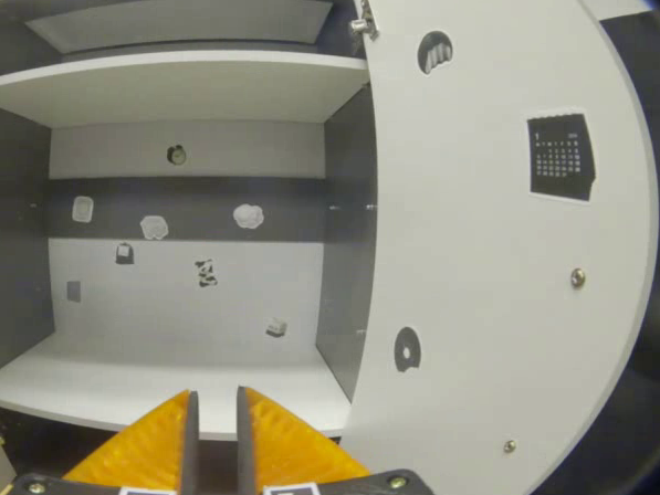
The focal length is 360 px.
I need to know if the surface at x=244, y=146 is closer than 30 cm to the camera. True or false? false
Which is the more distant of the surface at x=378, y=52 and the surface at x=268, y=171? surface at x=268, y=171
Please identify which of the surface at x=412, y=386 and the surface at x=301, y=60 is nearest the camera. surface at x=412, y=386
I need to know: is the surface at x=82, y=109 over 30 cm from the camera? True or false? true
Say whether the surface at x=406, y=160 is located less than 55 cm from the camera that shot this. True or false? true
What is the direct line distance between the surface at x=244, y=146 and the surface at x=268, y=171 (cm)? Leave out the unit. 6.4
